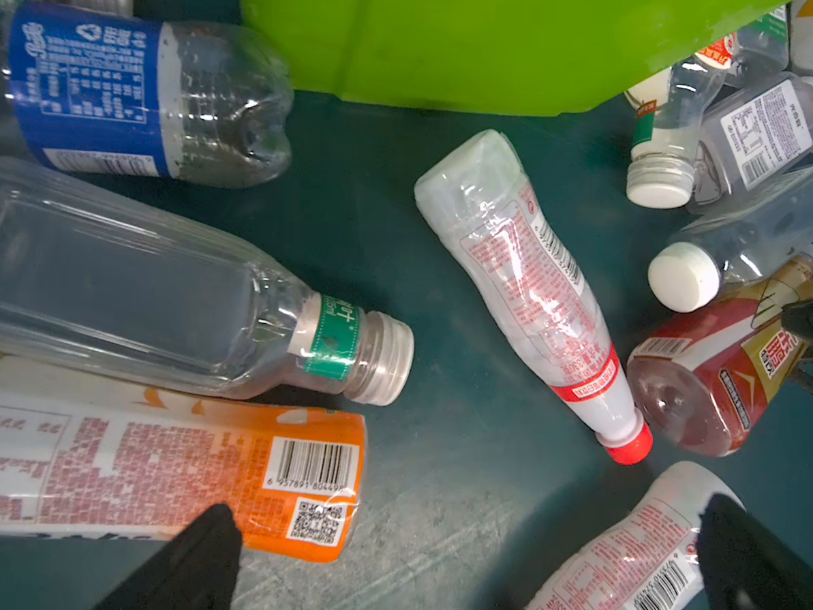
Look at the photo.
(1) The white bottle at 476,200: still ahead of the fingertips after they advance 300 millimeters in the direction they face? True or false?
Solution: False.
